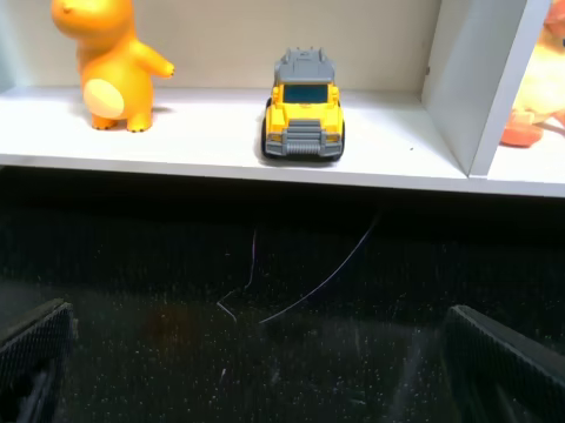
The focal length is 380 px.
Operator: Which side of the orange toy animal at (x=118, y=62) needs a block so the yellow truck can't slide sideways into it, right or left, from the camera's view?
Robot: Right
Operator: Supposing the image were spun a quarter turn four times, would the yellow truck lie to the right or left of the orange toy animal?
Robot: Right
